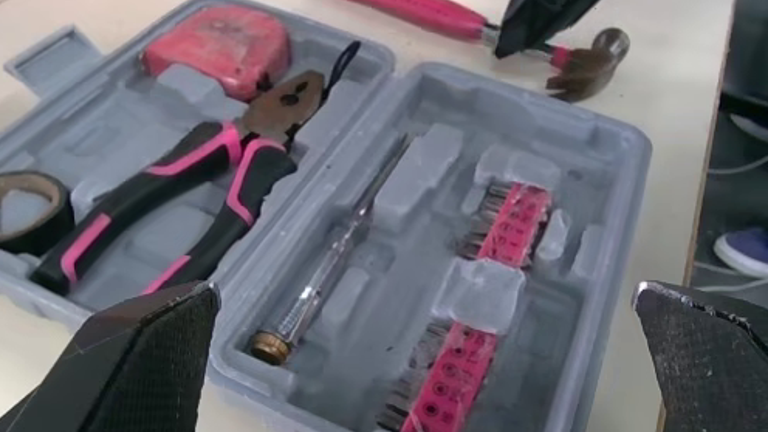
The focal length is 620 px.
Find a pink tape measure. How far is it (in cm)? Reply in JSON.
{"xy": [219, 45], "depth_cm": 30.0}
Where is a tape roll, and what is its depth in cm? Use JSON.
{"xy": [10, 206], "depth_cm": 23.6}
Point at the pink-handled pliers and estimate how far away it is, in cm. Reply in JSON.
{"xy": [158, 185], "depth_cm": 24.4}
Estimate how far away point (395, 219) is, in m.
0.25
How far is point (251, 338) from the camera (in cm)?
20.6
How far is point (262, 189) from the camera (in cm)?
24.7
